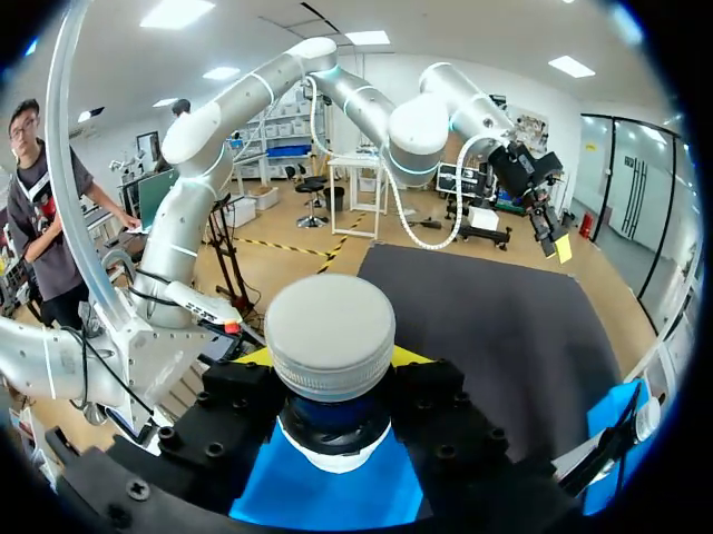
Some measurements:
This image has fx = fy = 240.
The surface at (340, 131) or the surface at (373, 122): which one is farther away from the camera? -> The surface at (340, 131)
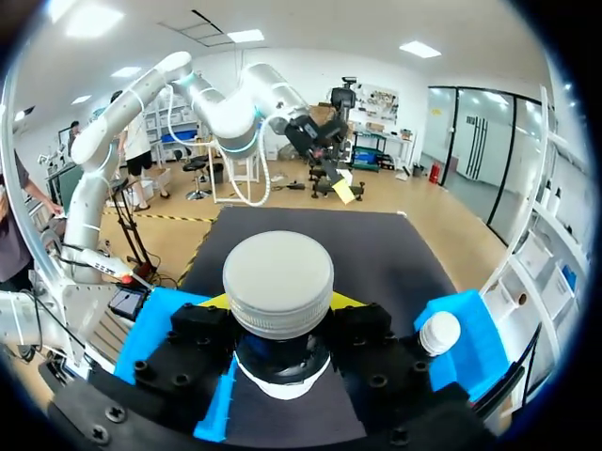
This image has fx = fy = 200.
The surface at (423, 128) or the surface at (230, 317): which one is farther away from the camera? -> The surface at (423, 128)
